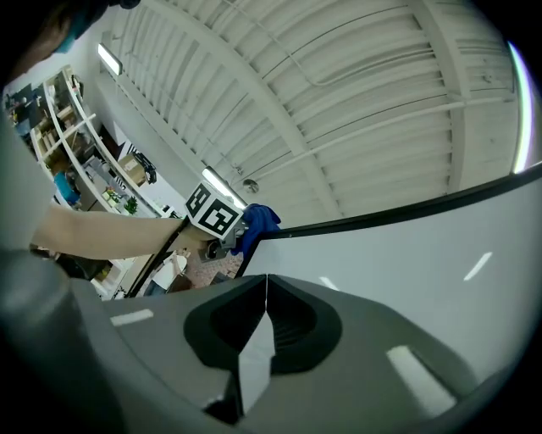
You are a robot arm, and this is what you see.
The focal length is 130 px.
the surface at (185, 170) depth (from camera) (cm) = 213.5
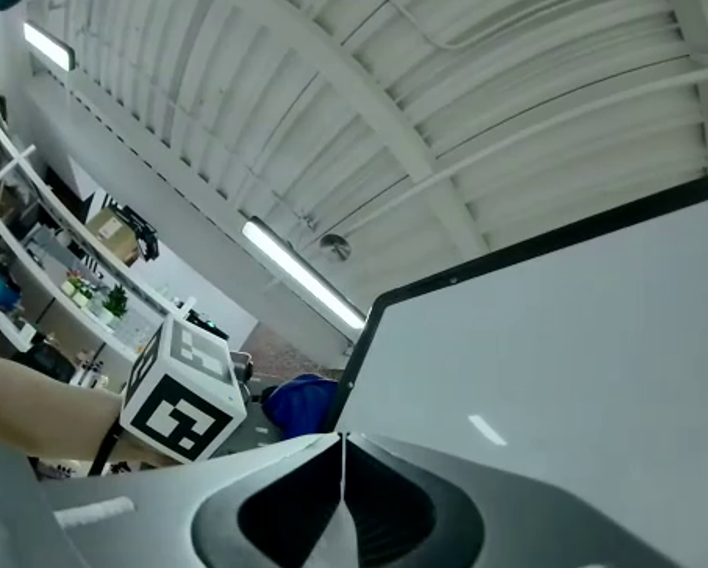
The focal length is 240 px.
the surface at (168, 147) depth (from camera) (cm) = 172.6
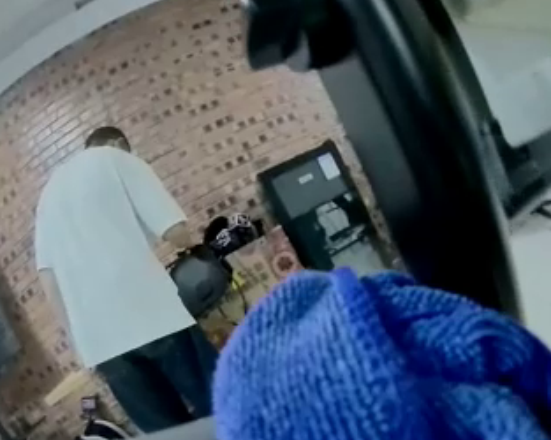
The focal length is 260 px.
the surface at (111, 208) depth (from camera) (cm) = 67.0
